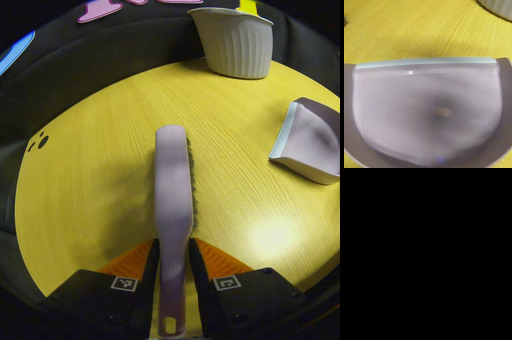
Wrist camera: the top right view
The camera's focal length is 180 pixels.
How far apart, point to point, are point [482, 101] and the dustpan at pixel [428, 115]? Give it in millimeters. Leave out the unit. 59
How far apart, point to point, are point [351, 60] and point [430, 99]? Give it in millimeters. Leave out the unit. 148
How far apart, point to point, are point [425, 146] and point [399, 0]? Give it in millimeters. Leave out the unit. 332
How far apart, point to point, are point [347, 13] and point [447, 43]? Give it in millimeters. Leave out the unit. 242
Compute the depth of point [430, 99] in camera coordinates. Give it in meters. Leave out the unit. 0.176
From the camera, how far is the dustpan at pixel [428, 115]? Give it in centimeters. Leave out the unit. 16.9
